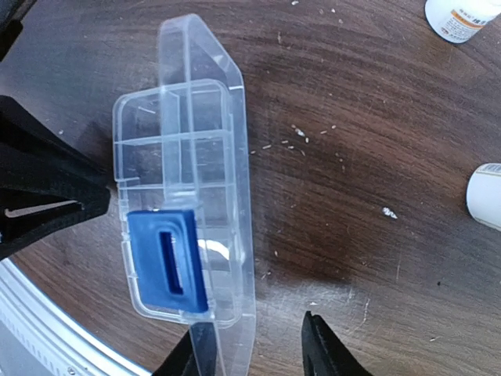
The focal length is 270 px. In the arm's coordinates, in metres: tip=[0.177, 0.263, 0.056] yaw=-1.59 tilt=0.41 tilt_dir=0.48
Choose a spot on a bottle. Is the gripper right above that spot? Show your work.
Bottle: at (455, 19)
Where the gripper would land: (276, 281)
Error right in the image ≈ 0.099 m
Error up in the image ≈ 0.136 m
Image right, in the arm's axes = (cos(yaw), sin(yaw)) = (cos(-1.59), sin(-1.59)) = (-0.019, -1.000)
Image up, in the arm's axes = (-sin(yaw), cos(yaw)) = (1.000, -0.019)
Move = error right × image right + error up × image up = 0.099 × (-0.019, -1.000) + 0.136 × (1.000, -0.019) = (0.134, -0.102) m
Goal = tip + move = (0.177, 0.263) + (0.134, -0.102) = (0.311, 0.161) m
Length of the move = √(0.134² + (-0.102)²) = 0.168 m
Lined up (within 0.02 m)? 0.168 ≥ 0.02, so no
